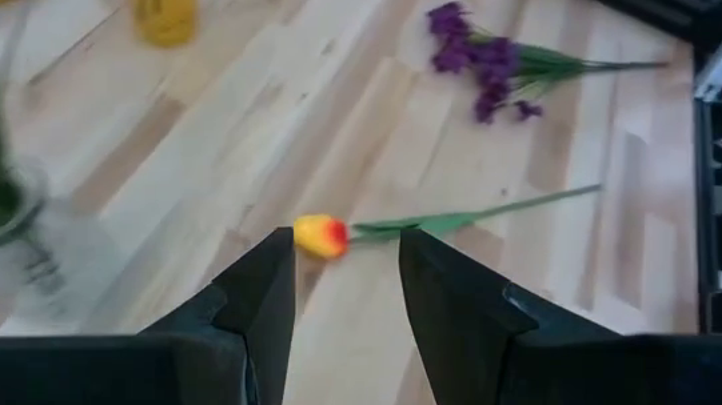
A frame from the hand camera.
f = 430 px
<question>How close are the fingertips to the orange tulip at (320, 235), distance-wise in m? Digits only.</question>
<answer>0.225</answer>
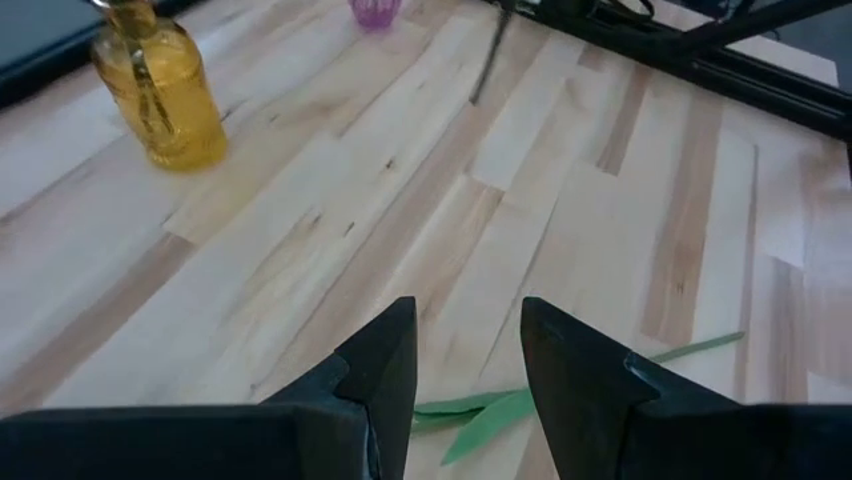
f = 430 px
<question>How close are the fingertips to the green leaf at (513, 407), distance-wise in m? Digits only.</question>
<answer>0.191</answer>
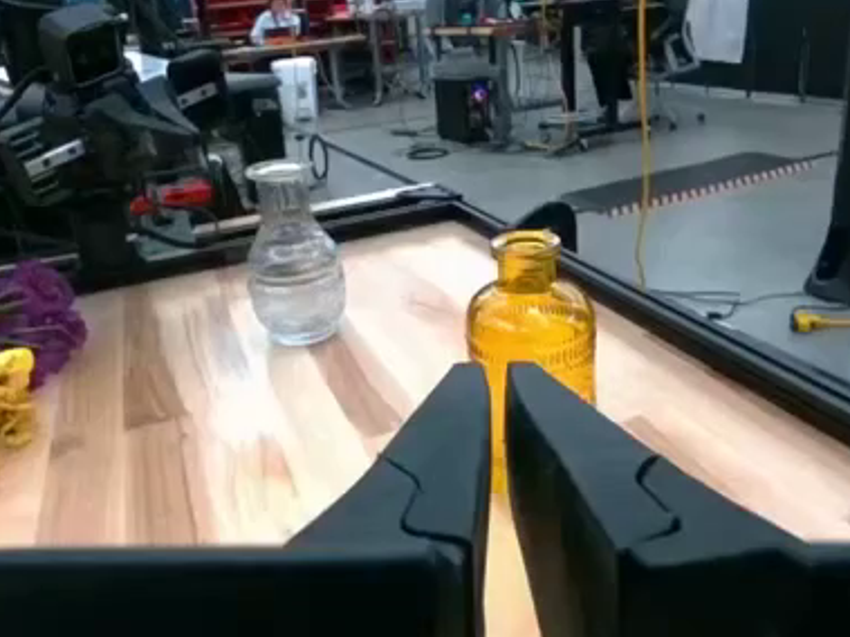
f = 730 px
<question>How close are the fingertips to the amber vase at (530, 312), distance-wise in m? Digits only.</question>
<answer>0.234</answer>
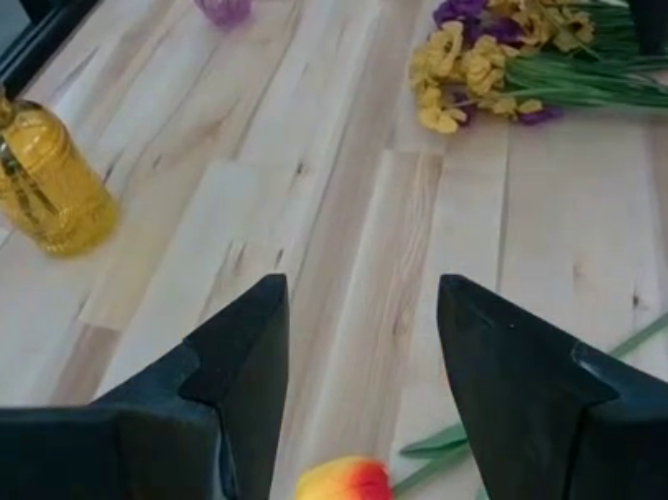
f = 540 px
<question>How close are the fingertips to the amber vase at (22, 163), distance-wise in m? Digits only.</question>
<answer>0.283</answer>
